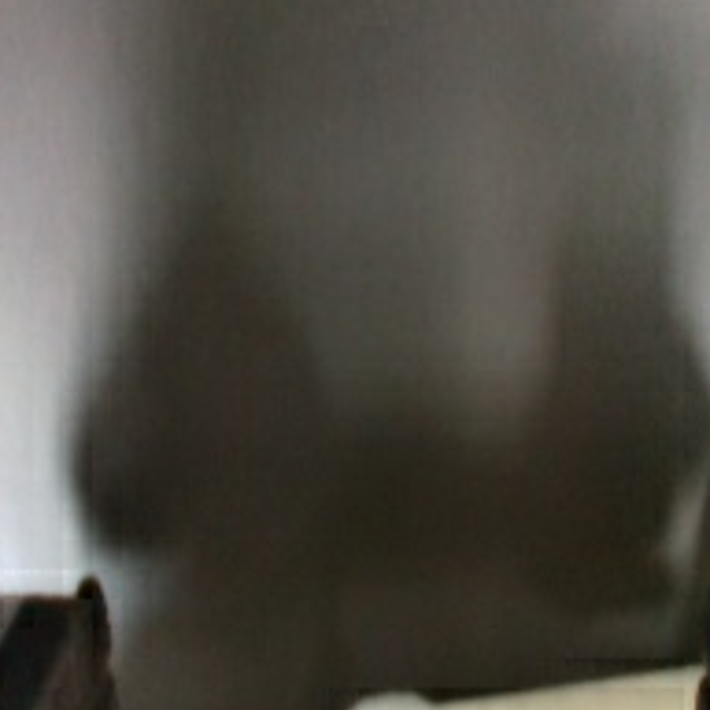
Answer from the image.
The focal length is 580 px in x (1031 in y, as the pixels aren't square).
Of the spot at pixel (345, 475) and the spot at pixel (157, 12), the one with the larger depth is the spot at pixel (345, 475).
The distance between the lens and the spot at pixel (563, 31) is 7 cm.
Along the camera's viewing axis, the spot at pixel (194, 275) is 8 cm out.
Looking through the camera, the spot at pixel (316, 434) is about 8 cm away.
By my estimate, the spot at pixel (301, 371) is 8 cm from the camera.
